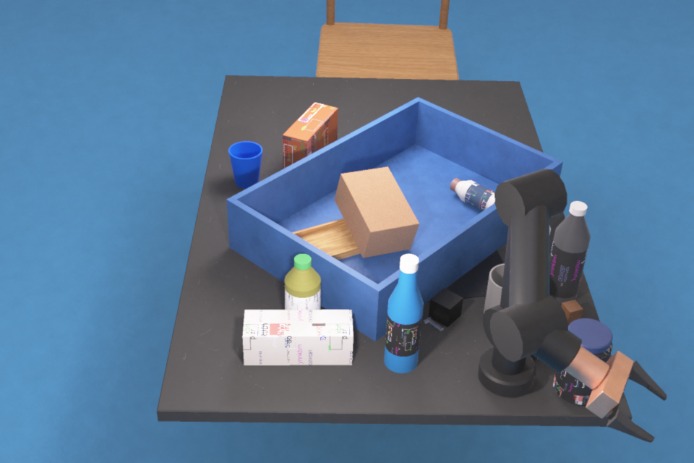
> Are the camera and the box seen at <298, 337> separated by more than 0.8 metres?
Yep
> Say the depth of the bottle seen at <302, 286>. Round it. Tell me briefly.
1.6 metres, roughly.
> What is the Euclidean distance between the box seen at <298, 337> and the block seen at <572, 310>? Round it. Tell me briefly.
Looks like 0.5 metres.
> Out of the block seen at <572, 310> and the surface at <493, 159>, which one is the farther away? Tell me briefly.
It would be the surface at <493, 159>.
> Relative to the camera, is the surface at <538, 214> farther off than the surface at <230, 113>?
Nope
